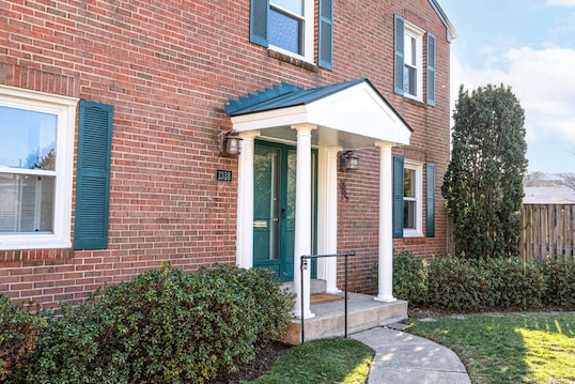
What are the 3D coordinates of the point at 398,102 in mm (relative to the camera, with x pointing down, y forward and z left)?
(-1797, 9635, -2207)

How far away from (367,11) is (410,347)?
602 cm

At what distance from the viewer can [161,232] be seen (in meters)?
5.46

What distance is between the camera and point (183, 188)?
568 centimetres

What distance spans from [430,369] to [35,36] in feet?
16.7

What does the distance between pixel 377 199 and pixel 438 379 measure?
4532 mm

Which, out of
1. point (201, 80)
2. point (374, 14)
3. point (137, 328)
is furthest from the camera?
point (374, 14)

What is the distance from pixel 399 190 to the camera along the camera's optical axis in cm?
942

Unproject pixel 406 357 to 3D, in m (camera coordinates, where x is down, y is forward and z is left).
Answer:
(1.80, 5.29, -1.29)

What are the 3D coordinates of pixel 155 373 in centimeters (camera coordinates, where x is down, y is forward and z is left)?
(154, 405, 112)

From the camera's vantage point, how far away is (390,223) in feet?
23.6

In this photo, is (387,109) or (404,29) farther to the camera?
(404,29)

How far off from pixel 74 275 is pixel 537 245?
348 inches

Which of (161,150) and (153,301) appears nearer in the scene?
(153,301)

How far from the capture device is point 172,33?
5.63 meters

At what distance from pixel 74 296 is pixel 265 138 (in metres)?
3.36

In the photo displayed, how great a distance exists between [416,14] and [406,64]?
1.16 meters

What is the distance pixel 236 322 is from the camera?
4325mm

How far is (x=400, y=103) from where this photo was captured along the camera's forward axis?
9.70 meters

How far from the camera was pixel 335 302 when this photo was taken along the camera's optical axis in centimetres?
688

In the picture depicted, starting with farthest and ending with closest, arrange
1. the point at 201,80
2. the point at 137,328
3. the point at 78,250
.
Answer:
the point at 201,80
the point at 78,250
the point at 137,328

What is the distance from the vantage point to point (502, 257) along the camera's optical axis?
9.53 meters

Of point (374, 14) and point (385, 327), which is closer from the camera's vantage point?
point (385, 327)
